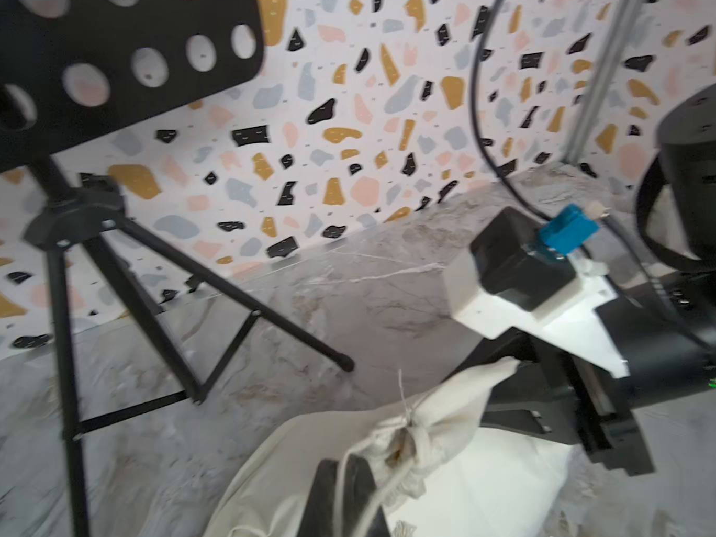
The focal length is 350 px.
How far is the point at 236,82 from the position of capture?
29.2 centimetres

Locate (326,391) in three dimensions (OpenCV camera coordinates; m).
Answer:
(-0.041, 0.144, 0.434)

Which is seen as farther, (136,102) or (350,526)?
(136,102)

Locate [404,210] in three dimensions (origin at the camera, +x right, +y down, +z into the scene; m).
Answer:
(0.088, -0.105, 0.692)

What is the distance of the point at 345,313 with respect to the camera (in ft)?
1.688

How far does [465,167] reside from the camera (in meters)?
0.700

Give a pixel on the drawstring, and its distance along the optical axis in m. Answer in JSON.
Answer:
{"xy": [365, 516], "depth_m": 0.070}

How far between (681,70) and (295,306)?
28.55 inches

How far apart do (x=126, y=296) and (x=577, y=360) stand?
0.337 m

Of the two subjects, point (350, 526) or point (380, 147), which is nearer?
point (350, 526)

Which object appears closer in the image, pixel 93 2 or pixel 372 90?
pixel 93 2

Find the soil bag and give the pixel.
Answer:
(420, 440)

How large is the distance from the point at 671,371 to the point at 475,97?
542 millimetres

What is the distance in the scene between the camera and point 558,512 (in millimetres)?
345

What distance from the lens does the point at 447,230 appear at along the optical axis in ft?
2.084

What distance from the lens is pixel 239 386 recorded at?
1.441 ft

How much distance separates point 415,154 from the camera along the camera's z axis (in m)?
0.629

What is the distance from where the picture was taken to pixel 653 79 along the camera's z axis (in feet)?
2.113

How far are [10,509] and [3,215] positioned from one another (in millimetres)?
300
